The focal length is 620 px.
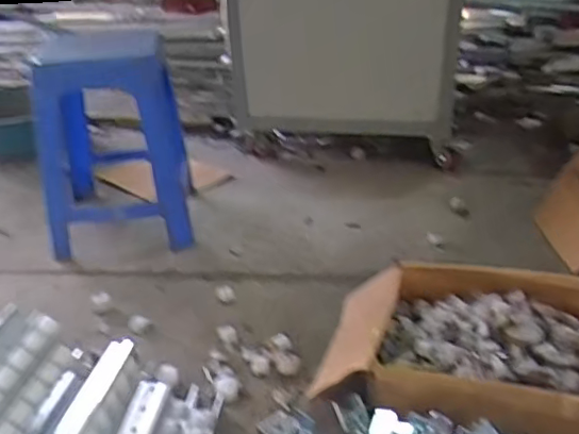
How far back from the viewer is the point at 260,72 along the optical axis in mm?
1984

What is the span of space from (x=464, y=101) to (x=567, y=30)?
51.3cm

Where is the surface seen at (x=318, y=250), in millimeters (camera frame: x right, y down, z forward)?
(71, 81, 1504)

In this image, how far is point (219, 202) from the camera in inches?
66.45

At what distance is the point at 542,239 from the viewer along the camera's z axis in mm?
1577

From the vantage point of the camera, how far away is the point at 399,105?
6.204 ft

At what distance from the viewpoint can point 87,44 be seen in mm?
1465

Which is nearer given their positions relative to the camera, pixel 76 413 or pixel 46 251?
pixel 76 413

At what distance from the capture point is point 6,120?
6.586 ft

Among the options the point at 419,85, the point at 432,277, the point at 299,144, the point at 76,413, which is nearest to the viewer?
the point at 76,413

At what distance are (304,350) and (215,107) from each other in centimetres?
148.9

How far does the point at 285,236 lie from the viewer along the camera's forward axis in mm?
1524

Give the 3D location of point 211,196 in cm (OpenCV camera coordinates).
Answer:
(-21.8, -5.8, 172.9)

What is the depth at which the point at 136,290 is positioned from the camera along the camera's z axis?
129.7 cm

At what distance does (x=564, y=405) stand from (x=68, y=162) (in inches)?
46.28

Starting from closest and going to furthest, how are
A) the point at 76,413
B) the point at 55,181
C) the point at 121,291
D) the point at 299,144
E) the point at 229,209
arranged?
the point at 76,413, the point at 121,291, the point at 55,181, the point at 229,209, the point at 299,144

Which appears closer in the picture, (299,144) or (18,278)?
(18,278)

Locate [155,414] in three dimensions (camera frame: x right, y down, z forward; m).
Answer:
(-0.186, 0.275, 0.861)

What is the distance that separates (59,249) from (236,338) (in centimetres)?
54.2

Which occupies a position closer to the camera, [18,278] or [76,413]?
[76,413]

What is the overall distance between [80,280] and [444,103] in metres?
1.125

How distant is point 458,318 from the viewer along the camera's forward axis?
1.000 meters

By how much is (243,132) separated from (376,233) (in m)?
0.646
